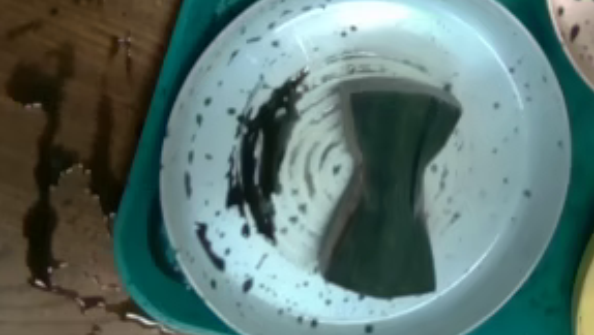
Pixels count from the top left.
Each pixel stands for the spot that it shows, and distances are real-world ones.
Q1. How far apart, point to point, are the spot at column 406, row 220 and the spot at column 224, row 255?
A1. 8.6 cm

Q2. what is distance of the spot at column 278, row 120 to the camera
A2. 30.2 cm

Q3. The spot at column 116, row 40 or the spot at column 479, row 265: which one is nearer the camera?
A3. The spot at column 116, row 40

Q4. Is the spot at column 377, row 164 less than 50 cm away from where the picture was taken? Reply YES or NO.
A4. YES

Q5. Give the depth of the spot at column 224, row 255 relative to the camera.
A5. 31.6 cm

Q6. What's the range from the camera to the spot at column 406, row 220?
A6. 30.3 cm

Q7. What's the depth of the spot at column 311, row 114 in this frame?
A7. 30.3 cm

